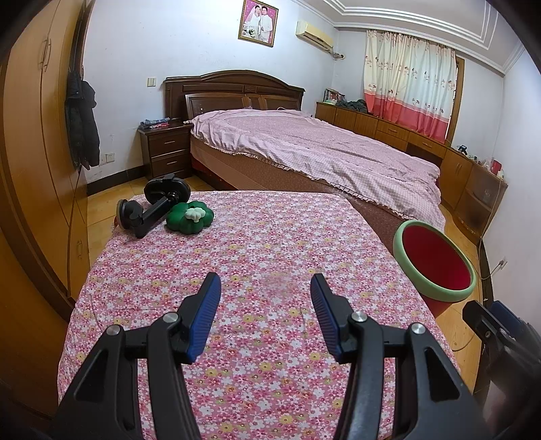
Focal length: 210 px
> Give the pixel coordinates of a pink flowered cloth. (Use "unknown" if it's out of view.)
(264, 244)
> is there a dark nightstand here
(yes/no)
Yes
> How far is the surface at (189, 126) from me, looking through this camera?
1.59 m
